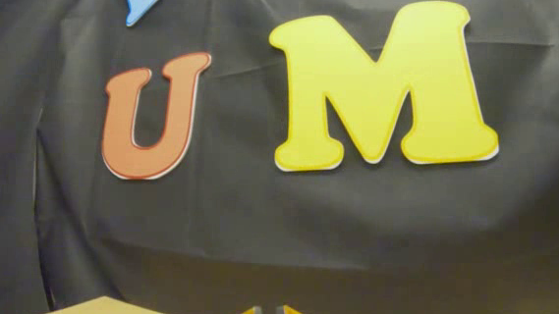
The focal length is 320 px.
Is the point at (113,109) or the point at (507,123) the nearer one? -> the point at (507,123)
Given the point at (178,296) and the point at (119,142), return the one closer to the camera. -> the point at (178,296)
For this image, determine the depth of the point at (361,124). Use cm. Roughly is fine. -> 48 cm
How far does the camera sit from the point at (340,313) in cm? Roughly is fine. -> 46 cm
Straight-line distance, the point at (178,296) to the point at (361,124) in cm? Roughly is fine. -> 52 cm
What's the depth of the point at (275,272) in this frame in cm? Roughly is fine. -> 49 cm
